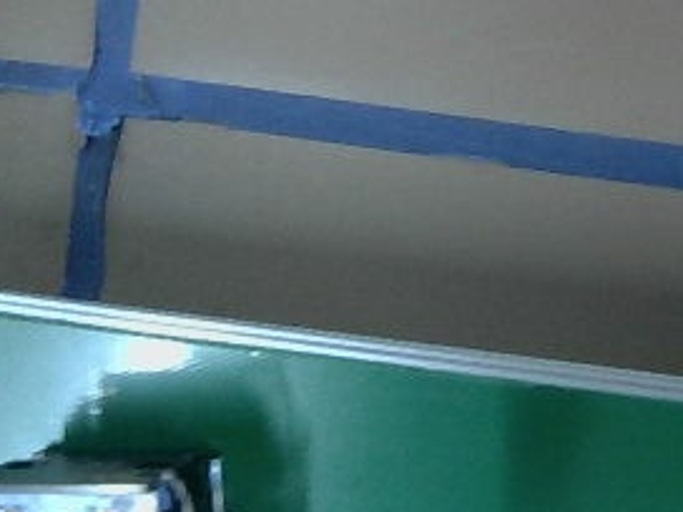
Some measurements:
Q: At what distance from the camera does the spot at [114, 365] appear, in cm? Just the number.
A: 20.9
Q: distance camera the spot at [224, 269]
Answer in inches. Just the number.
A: 10.8
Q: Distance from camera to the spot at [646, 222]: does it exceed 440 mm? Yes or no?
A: no
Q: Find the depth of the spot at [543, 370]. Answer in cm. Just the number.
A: 19.5
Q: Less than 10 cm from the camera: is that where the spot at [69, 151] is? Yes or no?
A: no
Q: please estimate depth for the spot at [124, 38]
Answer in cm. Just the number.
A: 27.7
